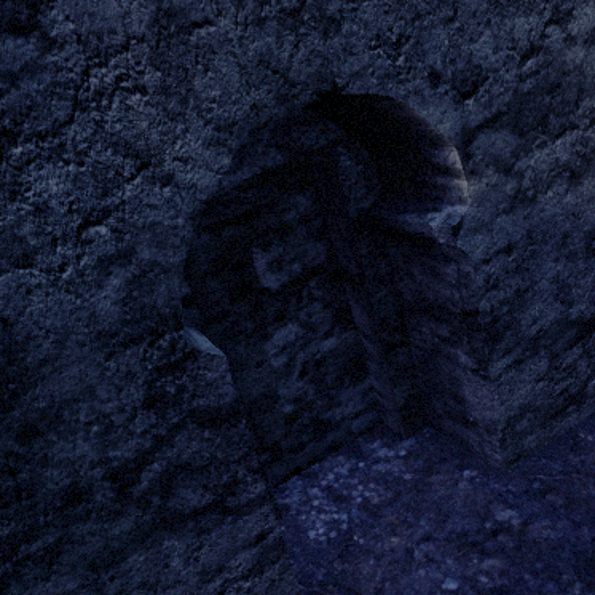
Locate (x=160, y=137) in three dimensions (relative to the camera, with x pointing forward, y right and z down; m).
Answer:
(1.44, -0.39, -0.44)

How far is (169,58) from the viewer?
1.41 m

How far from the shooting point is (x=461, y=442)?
9.40 ft

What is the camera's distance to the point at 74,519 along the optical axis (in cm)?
156

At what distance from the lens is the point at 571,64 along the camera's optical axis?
215 cm

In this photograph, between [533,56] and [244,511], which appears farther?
[533,56]

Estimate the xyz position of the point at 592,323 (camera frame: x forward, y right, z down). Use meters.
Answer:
(2.66, 1.43, 0.15)

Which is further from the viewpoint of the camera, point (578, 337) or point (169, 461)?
point (578, 337)

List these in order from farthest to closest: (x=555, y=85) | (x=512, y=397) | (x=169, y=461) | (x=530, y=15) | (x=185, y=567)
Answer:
1. (x=512, y=397)
2. (x=555, y=85)
3. (x=530, y=15)
4. (x=185, y=567)
5. (x=169, y=461)

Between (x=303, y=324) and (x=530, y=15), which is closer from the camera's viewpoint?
(x=530, y=15)

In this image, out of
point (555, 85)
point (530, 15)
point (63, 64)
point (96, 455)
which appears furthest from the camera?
point (555, 85)

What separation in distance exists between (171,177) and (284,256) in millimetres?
1161

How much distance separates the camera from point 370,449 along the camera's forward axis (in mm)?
3036

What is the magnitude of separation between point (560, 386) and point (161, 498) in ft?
6.73

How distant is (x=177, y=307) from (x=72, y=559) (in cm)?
94

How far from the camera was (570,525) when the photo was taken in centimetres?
231

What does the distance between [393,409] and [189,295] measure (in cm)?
148

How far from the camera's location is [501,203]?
2151mm

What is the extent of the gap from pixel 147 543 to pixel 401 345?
5.47 feet

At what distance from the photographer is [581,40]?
2139mm

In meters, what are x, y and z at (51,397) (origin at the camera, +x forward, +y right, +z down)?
(1.44, -0.74, 0.30)

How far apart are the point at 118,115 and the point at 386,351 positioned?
1.87 meters

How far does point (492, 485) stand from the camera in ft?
8.51
